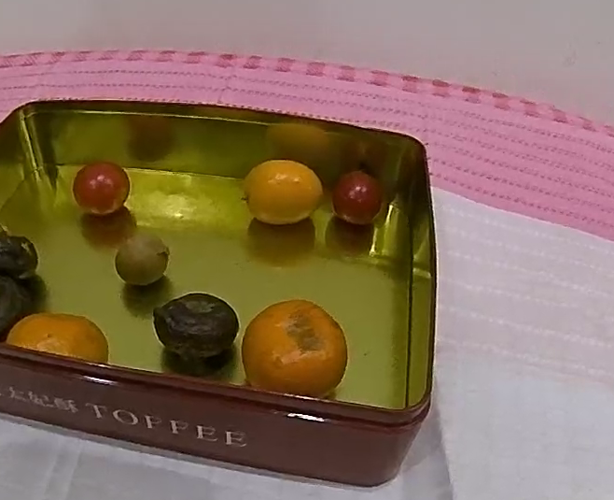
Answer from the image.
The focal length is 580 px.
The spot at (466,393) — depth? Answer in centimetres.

Around 24.2 centimetres.

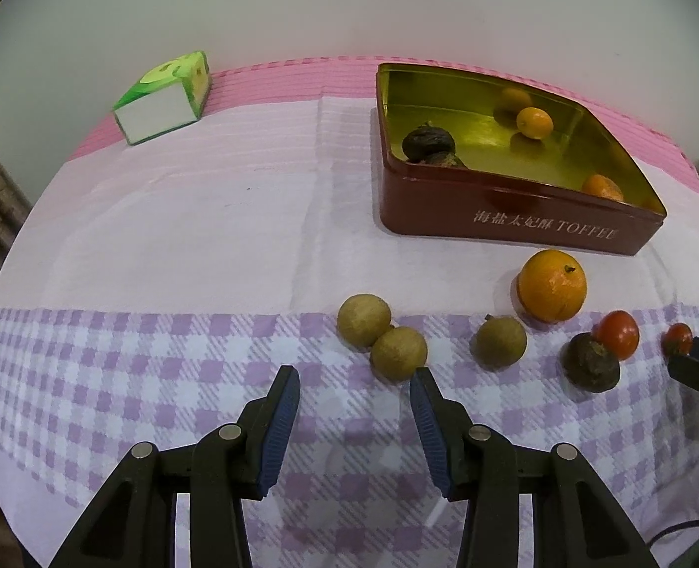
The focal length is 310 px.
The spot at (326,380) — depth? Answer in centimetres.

Around 13.8 centimetres.

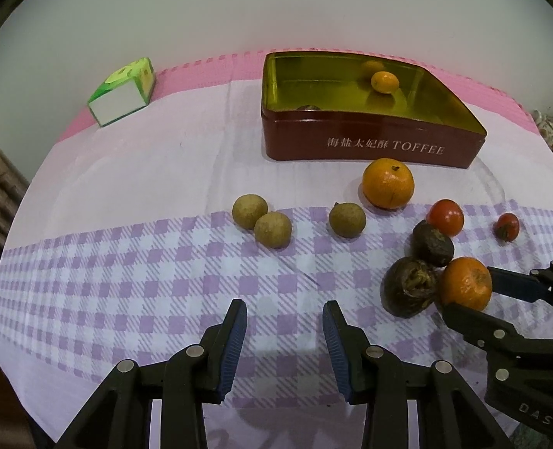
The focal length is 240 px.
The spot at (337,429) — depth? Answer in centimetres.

Around 9.8 centimetres.

